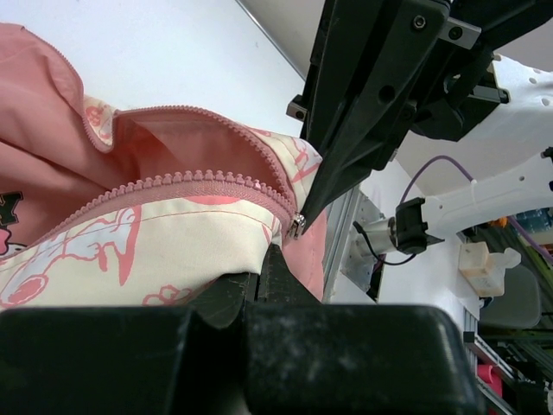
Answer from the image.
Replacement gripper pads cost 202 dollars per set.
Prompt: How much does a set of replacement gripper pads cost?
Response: A set of replacement gripper pads costs 202 dollars.

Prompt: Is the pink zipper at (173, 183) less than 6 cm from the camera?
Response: No

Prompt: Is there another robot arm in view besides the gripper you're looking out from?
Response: Yes, there is.

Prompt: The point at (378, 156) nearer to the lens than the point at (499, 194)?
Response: Yes

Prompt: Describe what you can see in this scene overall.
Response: A pink and cream fabric item with a printed pattern lies on a white surface, with its zipper partly open. Black gripper parts hold it from the near edge and from the upper right, where one grips near the zipper's end. In the background are white robot arm parts, cables and some clutter.

